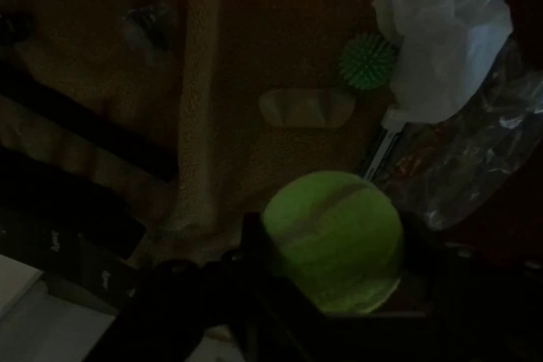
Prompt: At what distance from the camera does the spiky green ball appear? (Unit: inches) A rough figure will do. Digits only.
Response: 10

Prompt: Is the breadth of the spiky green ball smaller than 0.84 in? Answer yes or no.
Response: No

